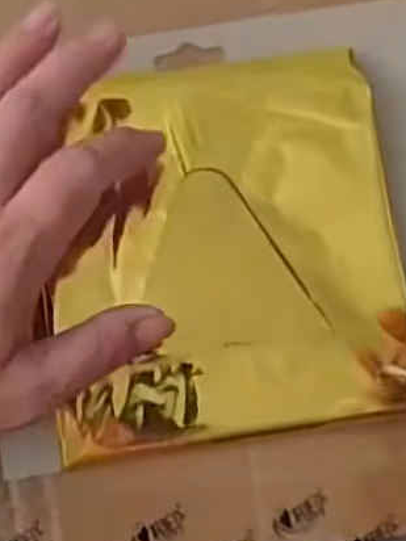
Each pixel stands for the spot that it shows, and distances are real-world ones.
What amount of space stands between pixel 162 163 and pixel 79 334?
0.264 feet

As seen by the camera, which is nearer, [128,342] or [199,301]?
[128,342]

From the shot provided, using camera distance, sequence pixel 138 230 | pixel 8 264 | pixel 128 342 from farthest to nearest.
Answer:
pixel 138 230 → pixel 128 342 → pixel 8 264

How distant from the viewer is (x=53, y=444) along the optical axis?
0.976 feet

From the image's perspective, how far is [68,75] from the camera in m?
0.27

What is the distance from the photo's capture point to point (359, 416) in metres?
0.31

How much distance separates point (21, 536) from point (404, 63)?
0.24m

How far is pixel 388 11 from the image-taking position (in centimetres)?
35.2

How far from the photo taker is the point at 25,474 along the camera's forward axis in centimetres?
29.7

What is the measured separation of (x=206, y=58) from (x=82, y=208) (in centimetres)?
10.6

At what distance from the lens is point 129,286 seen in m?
0.31

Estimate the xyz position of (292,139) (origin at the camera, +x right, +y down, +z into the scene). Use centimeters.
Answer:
(3.3, -4.9, 31.9)

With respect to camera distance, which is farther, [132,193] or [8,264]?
[132,193]

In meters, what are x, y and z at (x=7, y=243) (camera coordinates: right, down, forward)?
(-0.061, -0.008, 0.251)

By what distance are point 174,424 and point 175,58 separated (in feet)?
0.48

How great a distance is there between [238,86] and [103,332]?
0.12 metres

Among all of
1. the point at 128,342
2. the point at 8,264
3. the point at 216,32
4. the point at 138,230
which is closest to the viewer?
the point at 8,264

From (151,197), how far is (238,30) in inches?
3.32

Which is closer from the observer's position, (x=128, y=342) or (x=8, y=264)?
(x=8, y=264)

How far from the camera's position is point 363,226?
31.8cm

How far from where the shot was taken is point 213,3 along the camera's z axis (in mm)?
352

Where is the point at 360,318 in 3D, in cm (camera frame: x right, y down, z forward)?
(5.7, 1.8, 31.6)

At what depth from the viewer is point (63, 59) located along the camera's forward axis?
0.889ft
